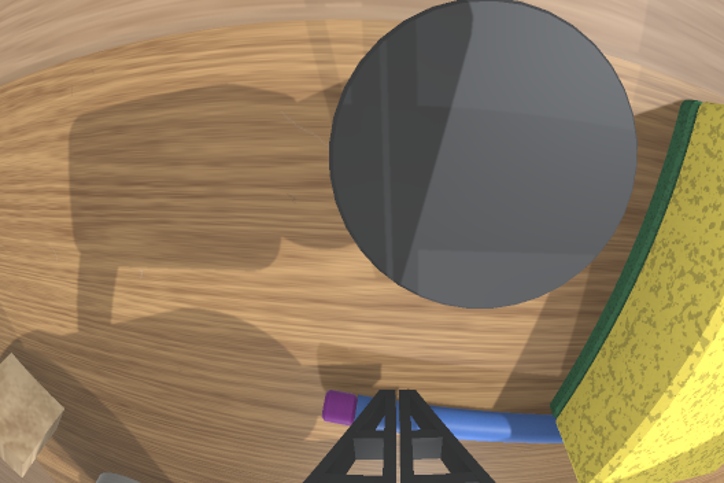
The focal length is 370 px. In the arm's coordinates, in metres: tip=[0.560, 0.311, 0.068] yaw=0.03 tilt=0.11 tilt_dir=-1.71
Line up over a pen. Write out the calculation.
Pen: pixel (455, 420)
Going straight down, the gripper lands at: (398, 360)
Gap right in the image ~ 0.016 m
Gap up in the image ~ -0.018 m
Image right, in the arm's axes = (cos(yaw), sin(yaw)) = (cos(0.03), sin(0.03)) = (1.000, 0.030)
Image up, in the arm's axes = (-sin(yaw), cos(yaw)) = (-0.030, 1.000)
Move = gap right * image right + gap up * image up = 0.016 * (1.000, 0.030) + (-0.018) * (-0.030, 1.000) = (0.017, -0.018) m
New position = tip + move = (0.560, 0.311) + (0.017, -0.018) = (0.577, 0.293) m
Length of the move = sqrt(0.017**2 + (-0.018)**2) = 0.025 m
Lined up before moving (within 0.02 m)? 0.025 >= 0.02, so no
